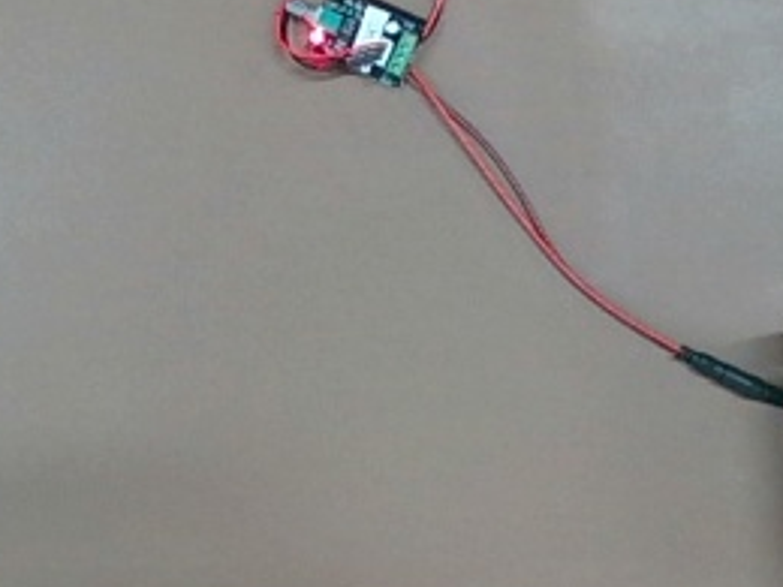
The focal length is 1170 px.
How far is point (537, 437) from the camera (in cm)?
58.1
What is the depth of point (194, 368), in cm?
58.4
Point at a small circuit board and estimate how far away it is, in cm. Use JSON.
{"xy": [371, 28], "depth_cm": 55.0}
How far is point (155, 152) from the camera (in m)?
0.57
